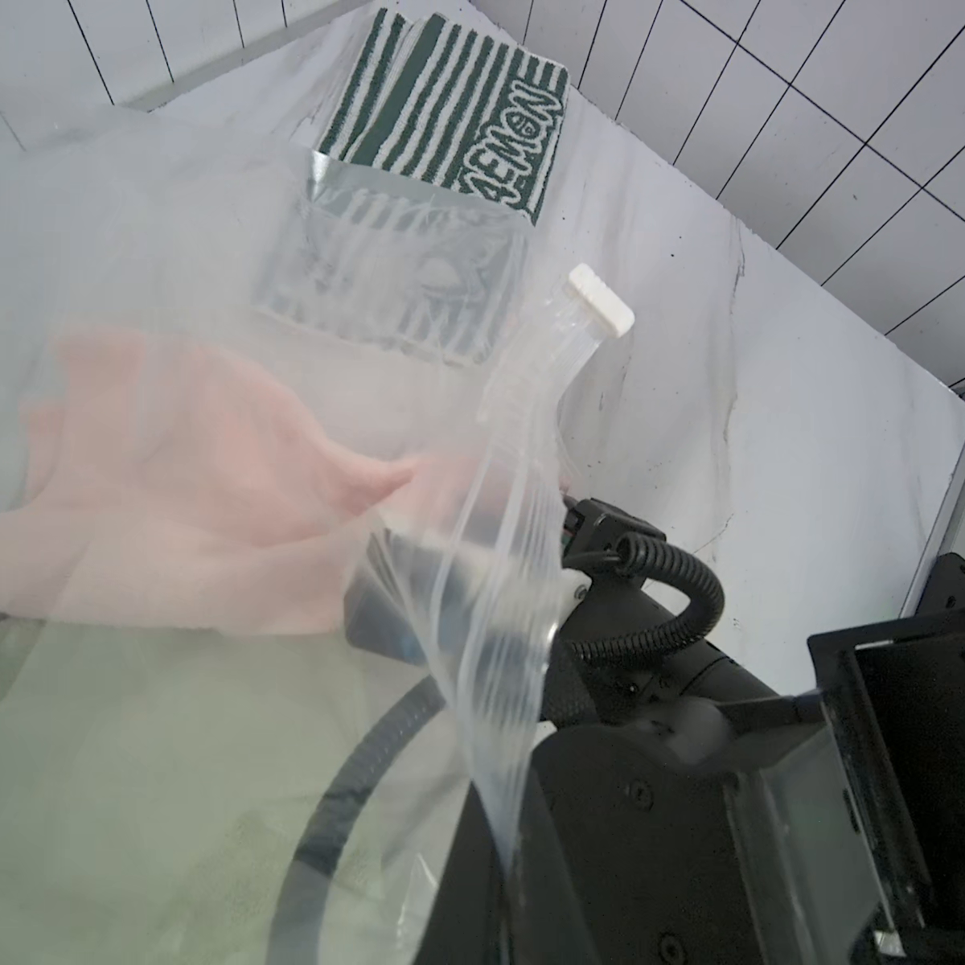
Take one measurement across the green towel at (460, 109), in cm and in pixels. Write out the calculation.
Actual size: about 18.8 cm
Endpoints: (352, 75), (557, 141)
Size in pixels = sqrt((557 - 352)^2 + (141 - 75)^2) = 215 px
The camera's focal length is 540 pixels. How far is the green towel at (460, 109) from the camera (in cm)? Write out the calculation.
Depth = focal length * actual size / size in pixels = 540 * 18.8 / 215 = 47.2 cm
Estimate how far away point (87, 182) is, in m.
0.396
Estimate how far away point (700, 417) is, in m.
0.434
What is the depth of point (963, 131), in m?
0.415
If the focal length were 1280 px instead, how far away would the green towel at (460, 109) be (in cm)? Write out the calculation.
Depth = focal length * actual size / size in pixels = 1280 * 18.8 / 215 = 111.9 cm
